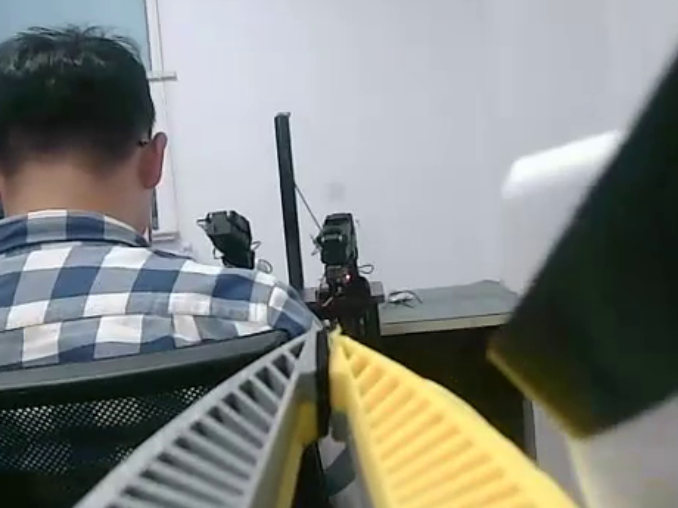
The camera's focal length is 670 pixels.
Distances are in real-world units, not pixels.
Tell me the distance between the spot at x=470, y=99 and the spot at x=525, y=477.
198.5 centimetres
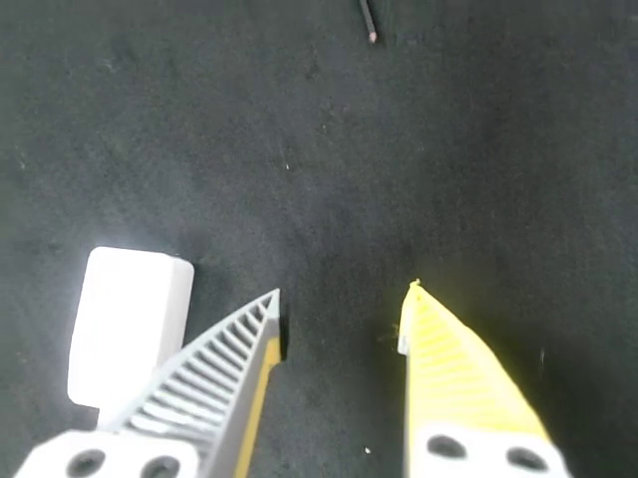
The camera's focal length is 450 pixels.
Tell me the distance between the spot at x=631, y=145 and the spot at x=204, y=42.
15.8 centimetres
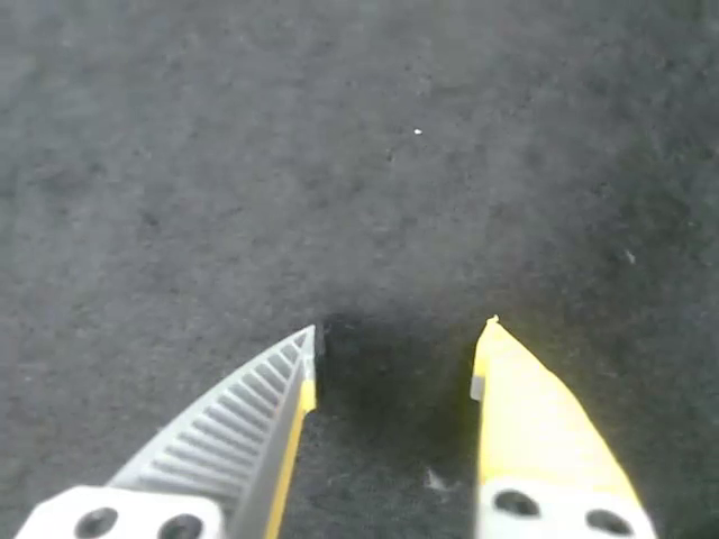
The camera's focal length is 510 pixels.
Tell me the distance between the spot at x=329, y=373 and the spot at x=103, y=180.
7.1 centimetres
